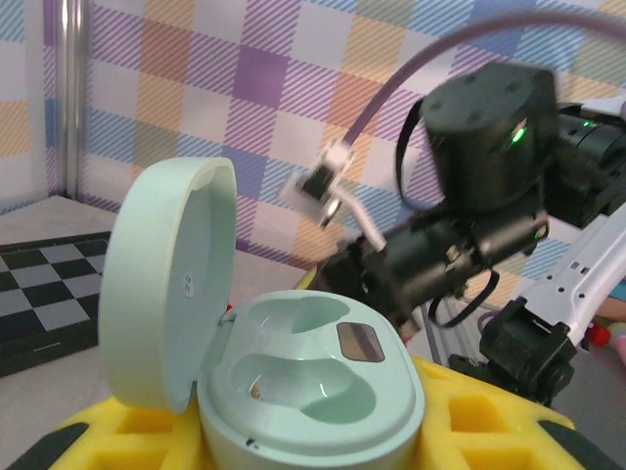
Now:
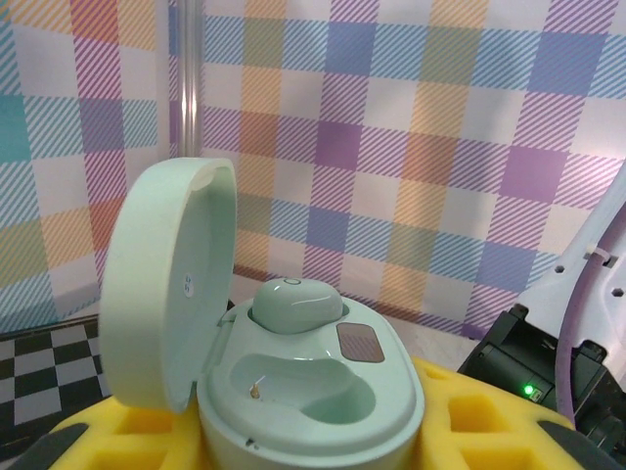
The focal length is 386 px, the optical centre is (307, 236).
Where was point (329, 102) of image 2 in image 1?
[253, 24]
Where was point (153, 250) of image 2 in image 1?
on the gripper
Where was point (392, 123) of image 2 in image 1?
[322, 59]
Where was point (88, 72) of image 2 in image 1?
out of view
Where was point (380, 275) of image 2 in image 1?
[295, 227]
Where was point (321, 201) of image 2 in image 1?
[236, 140]
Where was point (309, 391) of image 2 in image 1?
moved
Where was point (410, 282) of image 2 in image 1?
[326, 235]
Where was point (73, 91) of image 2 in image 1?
out of view
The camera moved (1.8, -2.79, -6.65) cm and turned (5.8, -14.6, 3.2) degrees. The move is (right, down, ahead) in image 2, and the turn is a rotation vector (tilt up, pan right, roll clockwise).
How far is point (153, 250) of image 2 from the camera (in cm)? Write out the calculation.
In image 1: it moves with the camera, so can't triangulate
Estimated depth ~ 5.1 cm
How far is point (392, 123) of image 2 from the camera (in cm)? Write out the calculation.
In image 1: (322, 59)
Lens distortion: small
Corrected for the turn = (322, 59) rotated by (-5.8, 14.6, -3.2) degrees = (412, 95)
Disparity in y = 95 - 123 = -28 px
Pixels from centre = 95 - 236 = -141 px
Depth = (focal length * move down - pixels from centre * move ahead) / disparity = (386 * (-2.79) - (-141) * (-6.65)) / (-28) = (-1076.94 - 937.65) / (-28) = -2014.59 / (-28) = 71.9 cm
